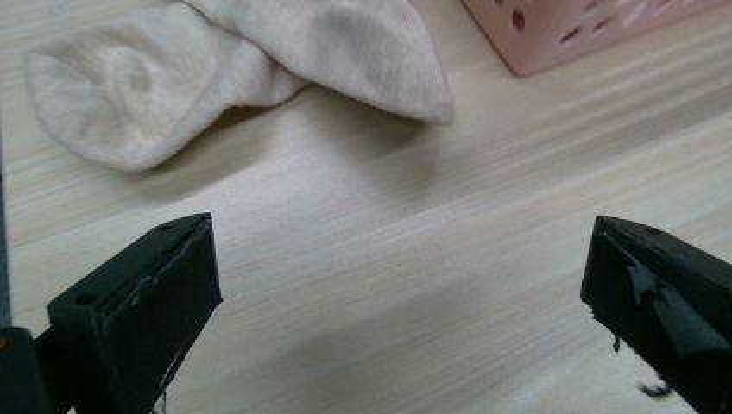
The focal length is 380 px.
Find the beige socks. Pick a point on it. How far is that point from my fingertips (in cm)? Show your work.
Where the fingertips would meet: at (397, 232), depth ≈ 11.4 cm
Beige socks: at (259, 59), depth ≈ 16.7 cm
Ahead = object depth - fingertip depth = 16.7 - 11.4 = 5.3 cm
Right of the fingertips ≈ -5.7 cm
Down from the fingertips ≈ -7.4 cm
Straight-line distance = √(ahead² + right² + down²) = √(5.3² + (-5.7)² + (-7.4)²) = 10.7 cm
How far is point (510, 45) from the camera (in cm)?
15.6
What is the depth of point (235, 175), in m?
0.15
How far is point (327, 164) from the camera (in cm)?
15.0
